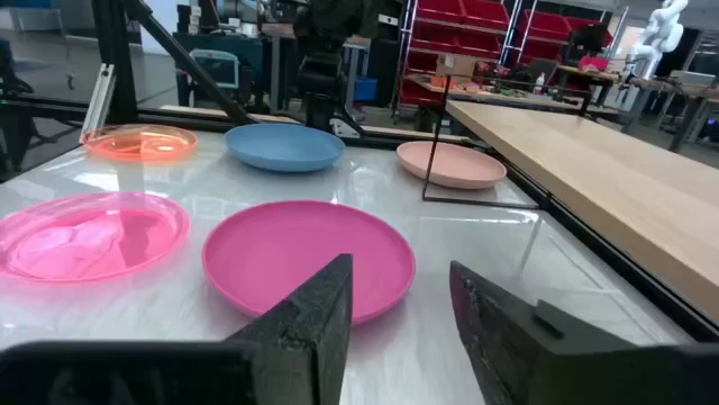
depth of pixel (656,156)
(Unit: centimetres) Number only.
Answer:
33.1
what depth is pixel (590,68) at
(Unit: centimetres) Number only.
Answer:
353.6
Compute the depth of pixel (512,45) in camera coordinates. (Unit: centimetres) Number only.
Answer:
414.7
Pixel (58,154) farther than pixel (229,381) by (centimetres)? Number only.
Answer:
47.0
Depth estimate for pixel (452,362), please. (Unit: centimetres) Number only.
Answer:
26.6
Estimate depth: pixel (394,149). (Unit: centimetres) Number only.
Answer:
73.7
In the actual world, pixel (229,381) is how far from pixel (590,68) (centimetres)? Number only.
Answer:
438.0
